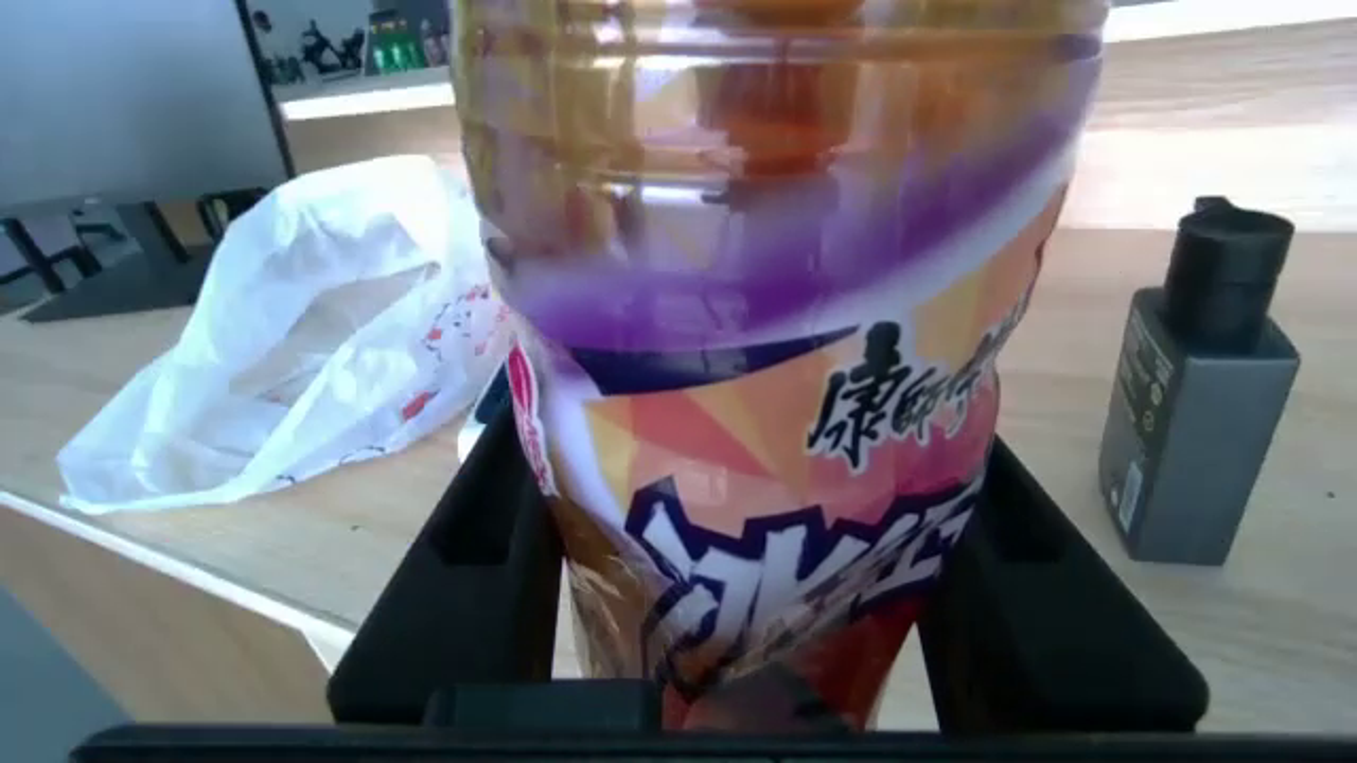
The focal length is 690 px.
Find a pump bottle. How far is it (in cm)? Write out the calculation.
Pixel: (1199, 403)
Edges: (1158, 560), (1246, 211)
Size in the image = √((1246 − 1158)² + (560 − 211)²) = 360 px
True size ≈ 14.1 cm
Depth = focal length × true size ÷ size in the image = 690 × 14.1 ÷ 360 = 27.0 cm
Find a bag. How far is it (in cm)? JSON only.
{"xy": [297, 363], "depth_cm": 59.1}
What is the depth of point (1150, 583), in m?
0.28
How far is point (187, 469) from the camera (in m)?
0.46
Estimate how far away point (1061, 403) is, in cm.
36.8
